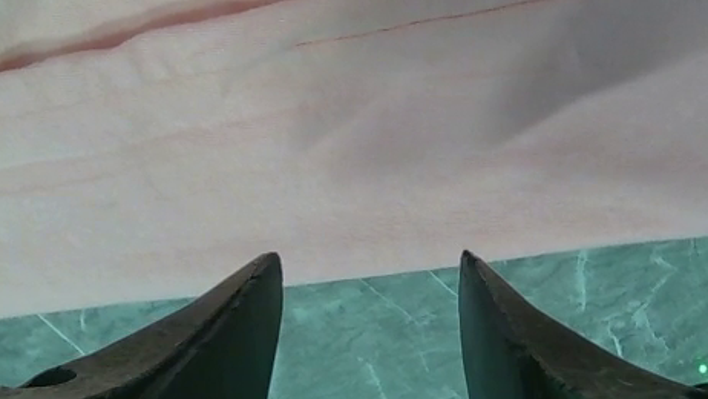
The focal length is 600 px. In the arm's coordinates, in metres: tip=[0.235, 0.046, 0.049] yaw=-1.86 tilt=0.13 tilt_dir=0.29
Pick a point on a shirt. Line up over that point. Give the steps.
Shirt: at (377, 60)
Where the gripper would land: (381, 159)
Gap right in the picture ~ 0.000 m
Gap up in the picture ~ 0.033 m
Picture right, in the arm's axes = (cos(yaw), sin(yaw)) = (cos(-1.86), sin(-1.86)) = (-0.285, -0.958)
Picture up, in the arm's axes = (-sin(yaw), cos(yaw)) = (0.958, -0.285)
Move = gap right * picture right + gap up * picture up = 0.000 * (-0.285, -0.958) + 0.033 * (0.958, -0.285) = (0.032, -0.009) m
New position = tip + move = (0.235, 0.046) + (0.032, -0.009) = (0.267, 0.037) m
Length of the move = sqrt(0.032**2 + (-0.009)**2) = 0.033 m
Lined up before the move (within 0.02 m)? 0.033 >= 0.02, so no
